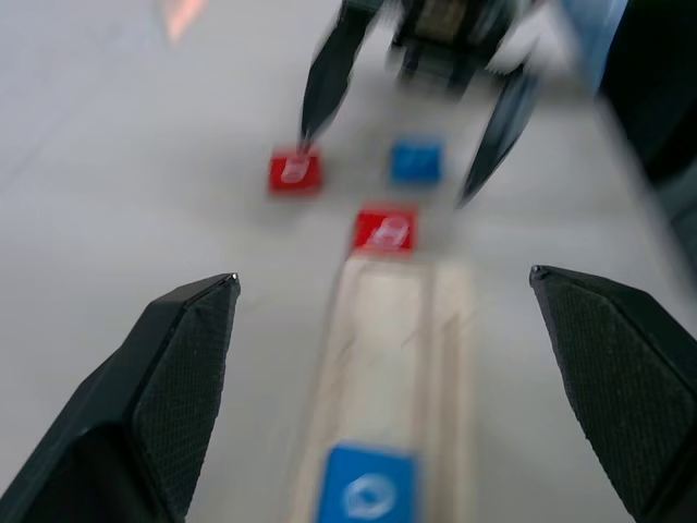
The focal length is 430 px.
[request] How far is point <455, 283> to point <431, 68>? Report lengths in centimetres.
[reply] They're about 10.7 centimetres apart.
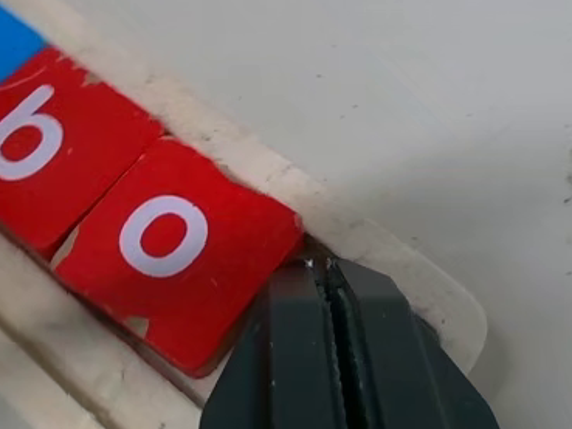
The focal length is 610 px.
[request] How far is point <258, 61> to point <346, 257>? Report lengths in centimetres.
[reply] They're about 4.7 centimetres apart.
